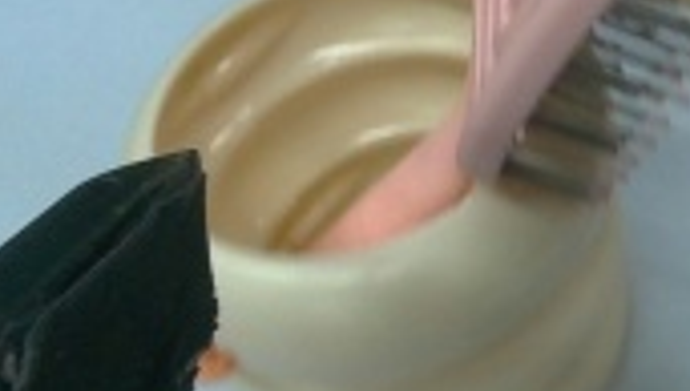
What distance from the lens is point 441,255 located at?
0.485 ft

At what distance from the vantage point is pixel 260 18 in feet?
0.66

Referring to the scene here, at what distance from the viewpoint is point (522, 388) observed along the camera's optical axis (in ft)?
0.60

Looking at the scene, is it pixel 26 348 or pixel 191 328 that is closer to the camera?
pixel 26 348

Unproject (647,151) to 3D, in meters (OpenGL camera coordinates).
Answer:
(0.093, 0.014, -0.260)

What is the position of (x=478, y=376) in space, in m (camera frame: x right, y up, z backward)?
(0.026, -0.035, -0.172)

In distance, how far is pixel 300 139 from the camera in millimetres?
226

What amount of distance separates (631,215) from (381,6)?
0.333ft

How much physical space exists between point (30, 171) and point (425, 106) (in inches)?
6.57

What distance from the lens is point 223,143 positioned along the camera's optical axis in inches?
8.21

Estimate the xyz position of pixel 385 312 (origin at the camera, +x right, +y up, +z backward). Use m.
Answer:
(0.007, -0.020, -0.150)

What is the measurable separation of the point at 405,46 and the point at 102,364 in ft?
0.49

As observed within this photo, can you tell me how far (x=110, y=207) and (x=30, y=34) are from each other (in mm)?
328

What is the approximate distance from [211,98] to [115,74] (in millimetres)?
166

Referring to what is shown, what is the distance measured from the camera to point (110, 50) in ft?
1.20

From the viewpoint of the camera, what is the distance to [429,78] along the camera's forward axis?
222 mm

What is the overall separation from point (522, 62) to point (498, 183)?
0.143ft

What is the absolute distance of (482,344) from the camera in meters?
0.16

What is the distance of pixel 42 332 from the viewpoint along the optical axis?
6.9 centimetres
